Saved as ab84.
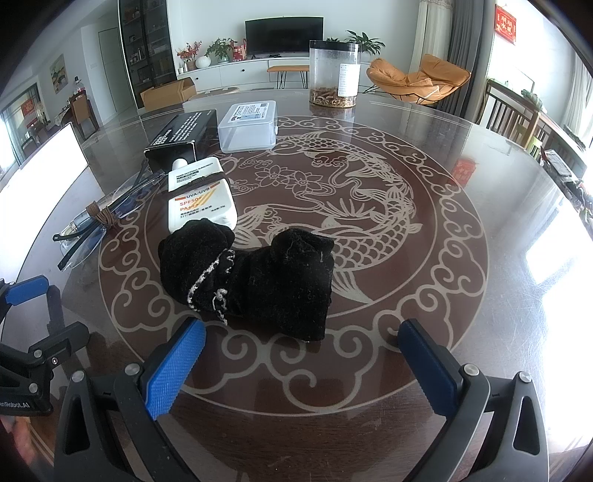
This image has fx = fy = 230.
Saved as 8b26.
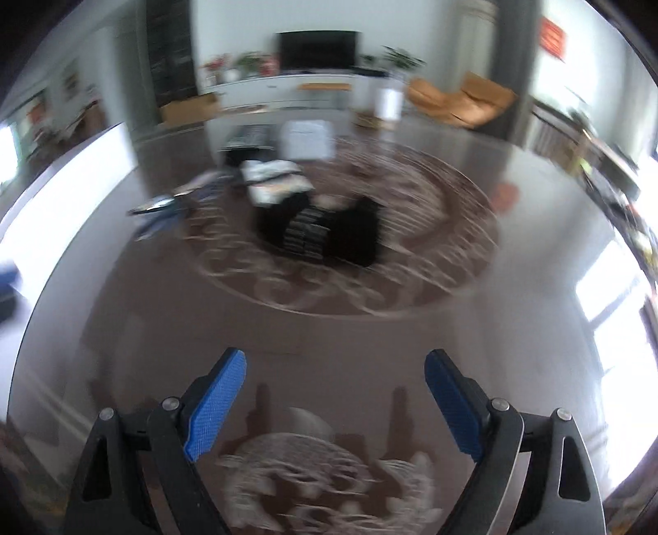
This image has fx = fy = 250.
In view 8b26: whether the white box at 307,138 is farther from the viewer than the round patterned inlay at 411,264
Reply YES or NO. YES
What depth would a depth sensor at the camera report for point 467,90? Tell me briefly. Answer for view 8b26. Its depth is about 1581 millimeters.
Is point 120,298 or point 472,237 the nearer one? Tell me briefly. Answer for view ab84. Point 120,298 is closer to the camera.
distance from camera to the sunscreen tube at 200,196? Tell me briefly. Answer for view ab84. Looks like 156 millimeters.
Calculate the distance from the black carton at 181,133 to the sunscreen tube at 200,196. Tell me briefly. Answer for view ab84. That's roughly 107 millimeters.
